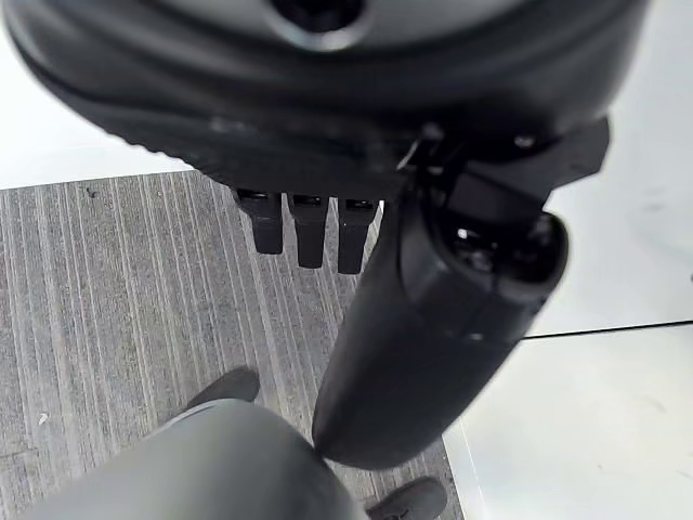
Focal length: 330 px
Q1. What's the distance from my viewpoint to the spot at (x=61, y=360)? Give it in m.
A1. 0.51 m

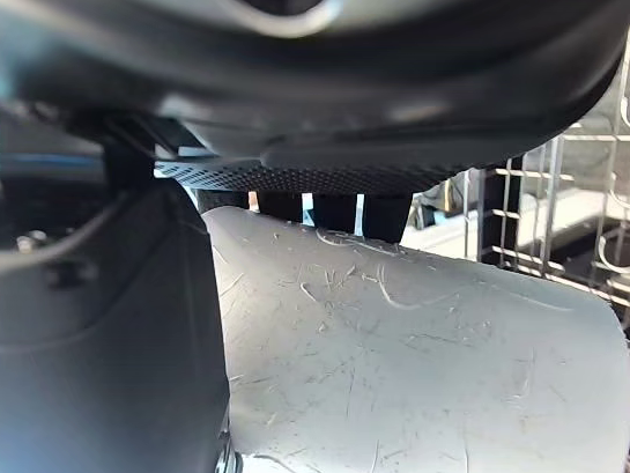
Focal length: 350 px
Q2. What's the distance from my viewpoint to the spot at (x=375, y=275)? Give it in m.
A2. 0.09 m

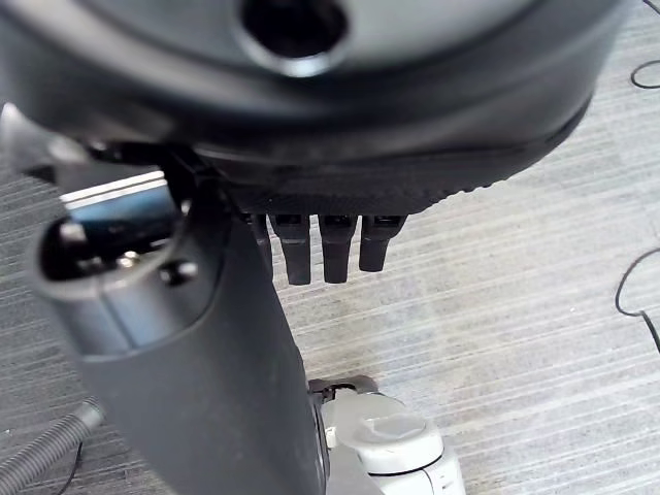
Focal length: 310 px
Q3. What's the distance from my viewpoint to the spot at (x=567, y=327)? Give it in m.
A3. 0.62 m

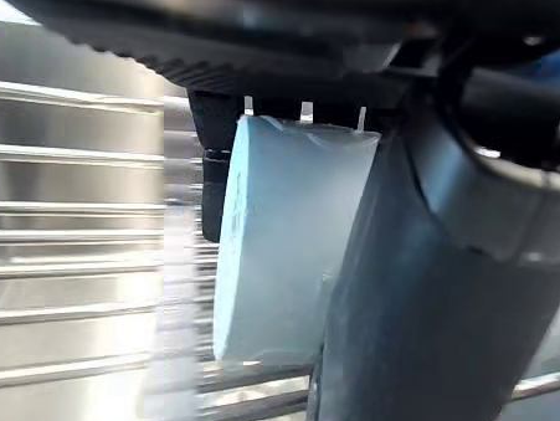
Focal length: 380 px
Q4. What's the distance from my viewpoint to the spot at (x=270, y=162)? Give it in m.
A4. 0.09 m

